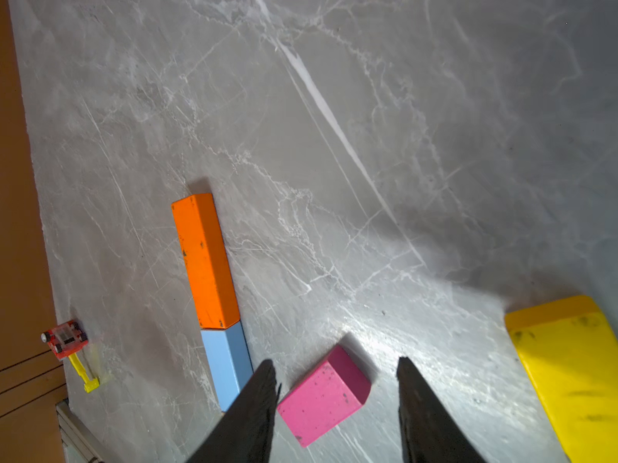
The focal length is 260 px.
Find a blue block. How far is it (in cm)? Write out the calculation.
Pixel: (225, 344)
Edge pixels: (211, 371), (250, 361)
Span in the image = sqrt((250 - 211)^2 + (371 - 361)^2) = 40 px
Real span ≈ 3.0 cm
Depth = focal length * real span / span in the image = 260 * 3.0 / 40 = 19.5 cm
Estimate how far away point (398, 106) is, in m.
0.12
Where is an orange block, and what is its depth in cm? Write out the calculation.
Pixel: (194, 211)
Edge pixels: (190, 196), (221, 328)
Span in the image = sqrt((221 - 190)^2 + (328 - 196)^2) = 136 px
Real span ≈ 8.7 cm
Depth = focal length * real span / span in the image = 260 * 8.7 / 136 = 16.6 cm
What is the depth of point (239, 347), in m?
0.19
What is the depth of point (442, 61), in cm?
10.9
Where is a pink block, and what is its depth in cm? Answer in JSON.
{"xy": [333, 391], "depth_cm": 14.3}
